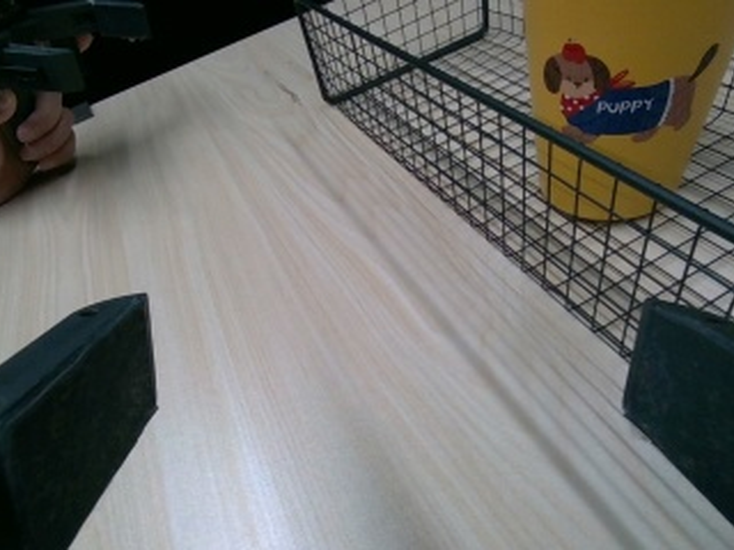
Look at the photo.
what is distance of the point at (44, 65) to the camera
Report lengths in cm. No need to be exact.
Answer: Close to 28 centimeters.
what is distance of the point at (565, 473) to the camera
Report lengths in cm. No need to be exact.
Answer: Close to 16 centimeters.
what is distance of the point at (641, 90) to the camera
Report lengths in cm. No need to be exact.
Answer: Close to 18 centimeters.
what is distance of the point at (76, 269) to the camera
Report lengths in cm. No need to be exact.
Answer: Close to 30 centimeters.
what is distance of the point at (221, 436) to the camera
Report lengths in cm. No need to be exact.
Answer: Close to 20 centimeters.
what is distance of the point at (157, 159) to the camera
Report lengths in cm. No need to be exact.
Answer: Close to 38 centimeters.
